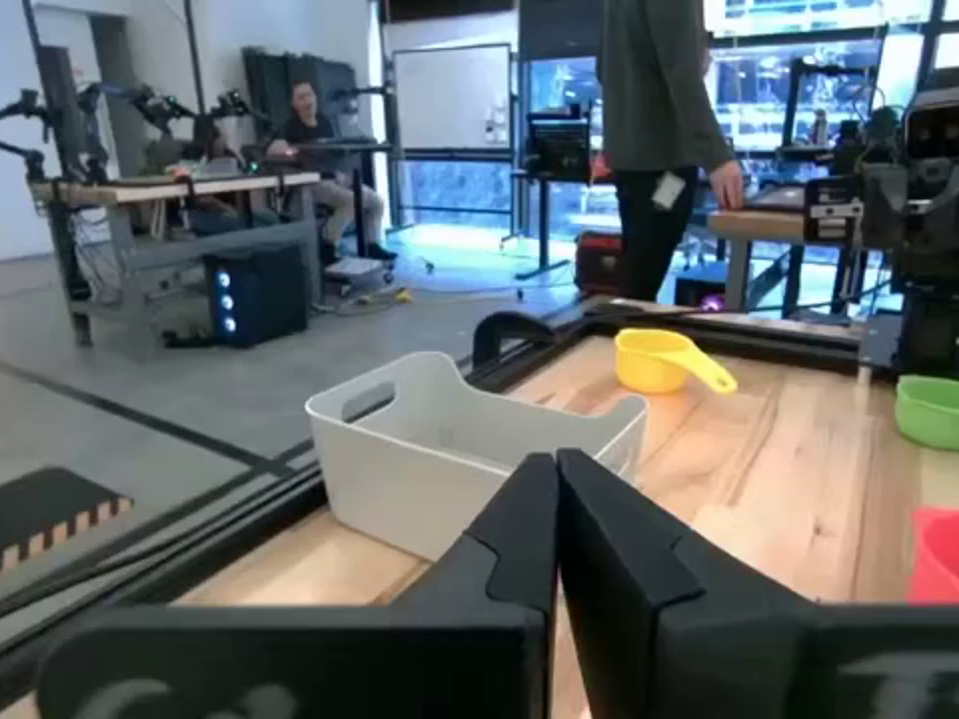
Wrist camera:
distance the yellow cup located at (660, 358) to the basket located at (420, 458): 0.336 m.
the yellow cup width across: 0.058 m.
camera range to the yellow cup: 0.623 m.
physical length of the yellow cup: 0.094 m.
